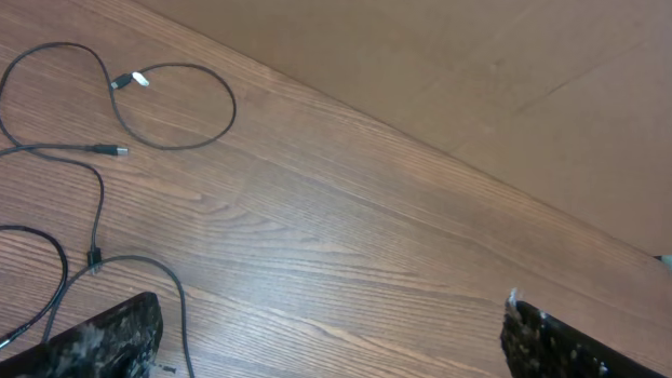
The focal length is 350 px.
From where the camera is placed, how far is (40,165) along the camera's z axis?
437 mm

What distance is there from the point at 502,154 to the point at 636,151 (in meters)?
0.203

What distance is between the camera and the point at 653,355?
0.783 metres

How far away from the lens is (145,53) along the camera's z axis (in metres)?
0.531

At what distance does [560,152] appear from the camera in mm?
624

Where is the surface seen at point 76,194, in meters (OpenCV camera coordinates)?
(-0.330, 0.008, 0.443)

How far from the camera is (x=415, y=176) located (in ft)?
2.182

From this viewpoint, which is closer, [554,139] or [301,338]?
[301,338]

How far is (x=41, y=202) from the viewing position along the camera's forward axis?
0.427 meters

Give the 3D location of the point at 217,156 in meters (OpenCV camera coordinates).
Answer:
(-0.178, -0.050, 0.529)

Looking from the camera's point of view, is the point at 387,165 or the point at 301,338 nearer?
the point at 301,338

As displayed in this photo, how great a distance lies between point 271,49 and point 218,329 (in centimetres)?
43.1

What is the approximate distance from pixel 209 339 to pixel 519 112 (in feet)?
1.871

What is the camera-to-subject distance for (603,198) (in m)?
0.719

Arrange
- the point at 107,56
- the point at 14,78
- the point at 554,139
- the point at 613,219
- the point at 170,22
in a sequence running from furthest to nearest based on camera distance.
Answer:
the point at 613,219 → the point at 554,139 → the point at 170,22 → the point at 107,56 → the point at 14,78

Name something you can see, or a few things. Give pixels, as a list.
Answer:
- cables (101, 201)

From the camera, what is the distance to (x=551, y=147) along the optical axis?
2.027ft

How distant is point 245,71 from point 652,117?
62.2 centimetres
